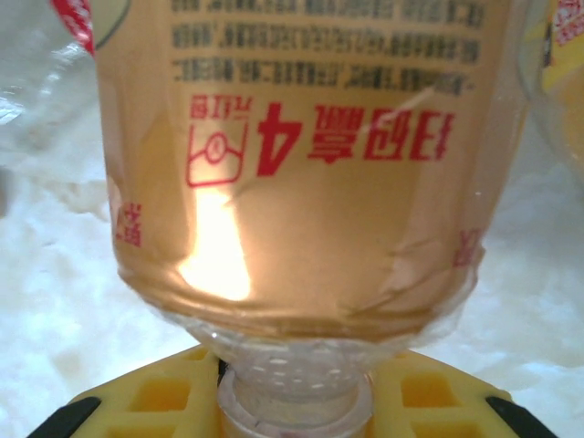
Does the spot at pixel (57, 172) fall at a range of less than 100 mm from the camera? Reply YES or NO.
NO.
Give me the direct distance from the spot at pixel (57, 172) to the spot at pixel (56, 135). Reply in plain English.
The segment joining the spot at pixel (57, 172) and the spot at pixel (56, 135) has a length of 27 mm.
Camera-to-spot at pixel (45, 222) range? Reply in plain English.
Relative to the camera, the spot at pixel (45, 222) sits at a depth of 257 mm.
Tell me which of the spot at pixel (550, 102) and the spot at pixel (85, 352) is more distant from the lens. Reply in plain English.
Between the spot at pixel (550, 102) and the spot at pixel (85, 352), the one lying at greater depth is the spot at pixel (85, 352).
